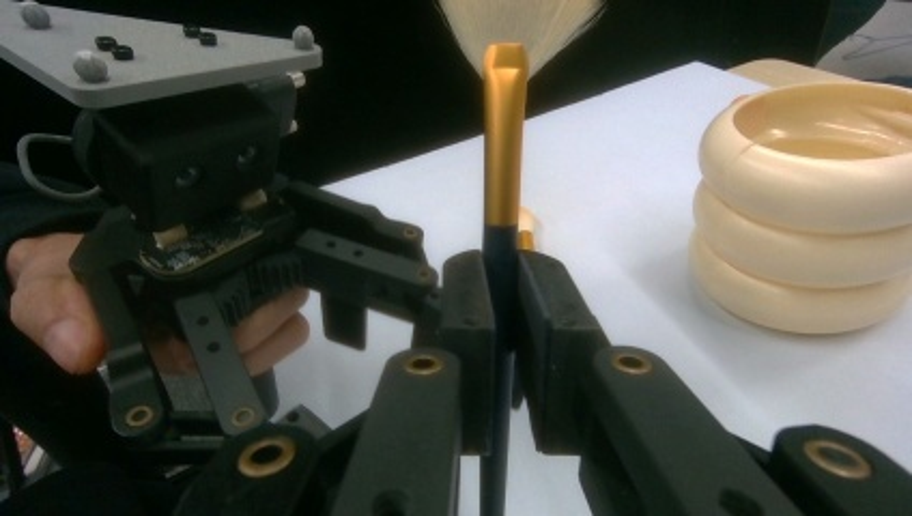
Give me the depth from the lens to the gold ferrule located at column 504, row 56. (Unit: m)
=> 0.082 m
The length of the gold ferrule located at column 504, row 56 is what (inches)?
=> 1.3 in
